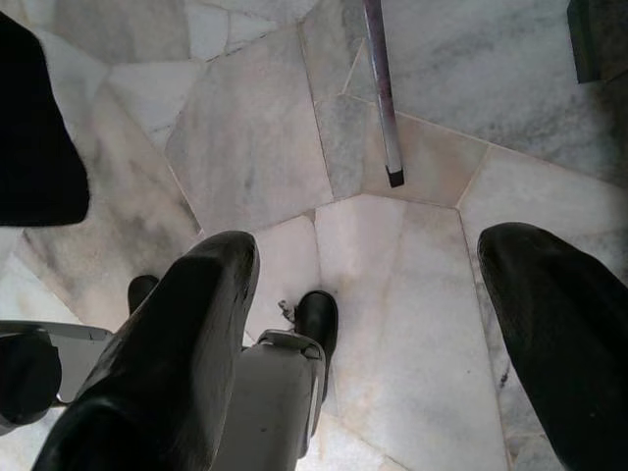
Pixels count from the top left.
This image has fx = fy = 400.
1. which one is more distant the point at (242, 316) or the point at (333, 197)
Use a full sentence.
Between the point at (242, 316) and the point at (333, 197), the one lying at greater depth is the point at (333, 197).
2. Can you estimate how far the point at (519, 136) is from the point at (242, 316)? Use a full sentence.
The point at (519, 136) lies at a distance from the point at (242, 316) of about 0.613 m.
3. depth of the point at (425, 410)
Use a full sentence.
The camera sees the point at (425, 410) at a depth of 0.622 m.
